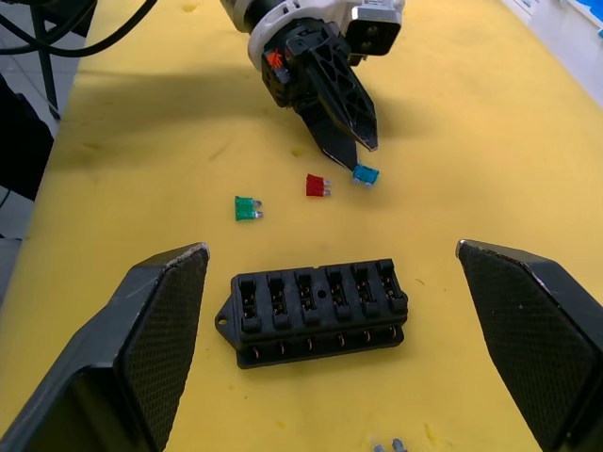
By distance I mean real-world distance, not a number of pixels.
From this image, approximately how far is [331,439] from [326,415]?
0.011m

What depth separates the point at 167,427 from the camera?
72 mm

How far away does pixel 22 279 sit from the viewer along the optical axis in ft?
0.715

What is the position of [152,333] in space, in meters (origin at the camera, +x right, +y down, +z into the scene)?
(-0.027, 0.020, 0.066)

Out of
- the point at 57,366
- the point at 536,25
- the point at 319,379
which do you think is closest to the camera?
the point at 57,366

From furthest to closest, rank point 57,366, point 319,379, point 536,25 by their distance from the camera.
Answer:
point 536,25 > point 319,379 > point 57,366

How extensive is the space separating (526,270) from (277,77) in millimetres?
231

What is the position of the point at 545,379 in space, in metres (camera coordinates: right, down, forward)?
(0.046, 0.029, 0.068)

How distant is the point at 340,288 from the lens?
208 millimetres

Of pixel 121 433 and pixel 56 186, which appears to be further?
pixel 56 186

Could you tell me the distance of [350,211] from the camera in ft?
0.883

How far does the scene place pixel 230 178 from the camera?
0.275 m

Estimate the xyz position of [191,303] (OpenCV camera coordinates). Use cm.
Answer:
(-2.7, 1.9, 9.0)

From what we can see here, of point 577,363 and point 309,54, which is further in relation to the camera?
point 309,54

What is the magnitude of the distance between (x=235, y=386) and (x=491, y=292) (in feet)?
0.493

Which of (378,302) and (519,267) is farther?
(378,302)

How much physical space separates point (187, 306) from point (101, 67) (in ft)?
1.113

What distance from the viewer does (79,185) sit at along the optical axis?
260 millimetres

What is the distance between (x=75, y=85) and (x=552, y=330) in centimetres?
37.9

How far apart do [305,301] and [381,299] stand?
42 millimetres

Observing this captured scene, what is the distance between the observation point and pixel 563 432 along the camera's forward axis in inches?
2.54

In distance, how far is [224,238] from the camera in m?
0.246

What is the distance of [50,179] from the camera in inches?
10.25
